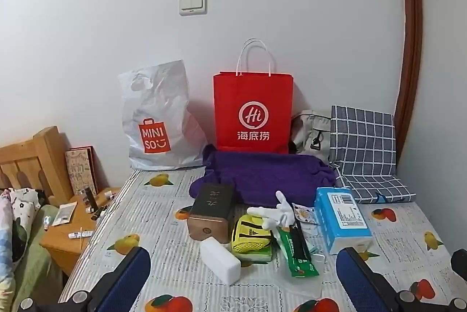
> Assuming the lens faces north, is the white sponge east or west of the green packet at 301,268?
West
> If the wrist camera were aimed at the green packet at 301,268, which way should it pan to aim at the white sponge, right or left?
Left
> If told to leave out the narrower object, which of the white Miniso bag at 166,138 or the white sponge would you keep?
The white Miniso bag
